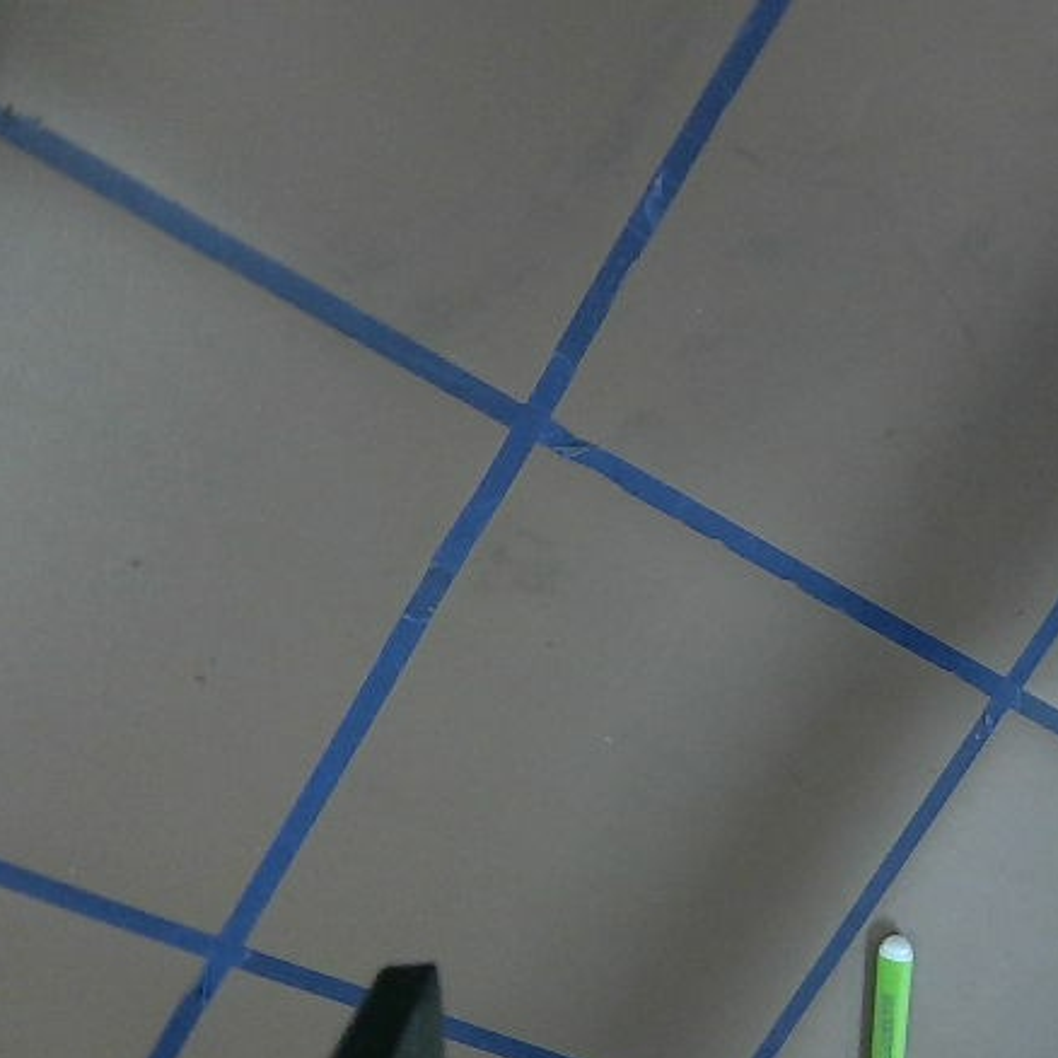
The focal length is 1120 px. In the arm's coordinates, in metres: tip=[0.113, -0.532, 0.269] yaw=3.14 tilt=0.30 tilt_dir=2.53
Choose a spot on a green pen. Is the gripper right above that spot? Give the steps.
Green pen: at (892, 972)
Spot straight below the gripper: (539, 539)
Offset right in the image ~ 0.145 m
Offset up in the image ~ -0.211 m
Image right, in the arm's axes = (cos(yaw), sin(yaw)) = (cos(3.14), sin(3.14)) = (-1.000, 0.002)
Image up, in the arm's axes = (-sin(yaw), cos(yaw)) = (-0.002, -1.000)
Move = offset right * image right + offset up * image up = 0.145 * (-1.000, 0.002) + (-0.211) * (-0.002, -1.000) = (-0.145, 0.211) m
Target = tip + move = (0.113, -0.532) + (-0.145, 0.211) = (-0.032, -0.321) m
Length of the move = sqrt((-0.145)**2 + 0.211**2) = 0.256 m
Lined up (within 0.02 m)? 0.256 >= 0.02, so no
